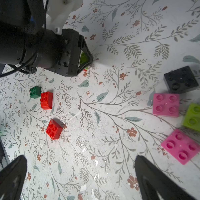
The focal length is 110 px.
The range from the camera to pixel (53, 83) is 0.337 m.
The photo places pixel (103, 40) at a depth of 0.288 m.
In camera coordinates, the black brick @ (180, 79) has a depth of 0.188 m.
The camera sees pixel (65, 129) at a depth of 0.281 m.
